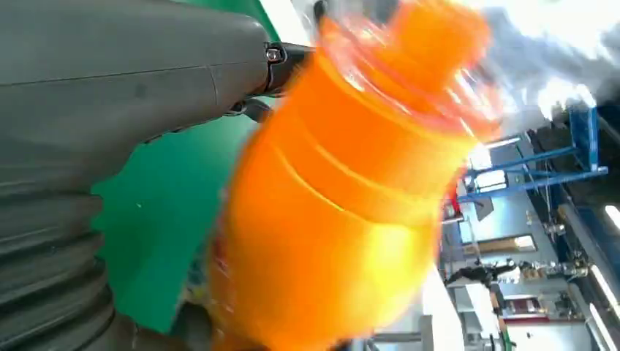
- Find the depth of pixel (x=242, y=132). I need it in cm. Roughly is fine.
- 53 cm.
- Range to pixel (x=167, y=321)? I need it in cm. Roughly is fine.
- 32 cm.
- If you stretched a string from pixel (x=242, y=132) straight to pixel (x=167, y=321), how long would it be? I need it in cm. Roughly is fine.
- 31 cm.
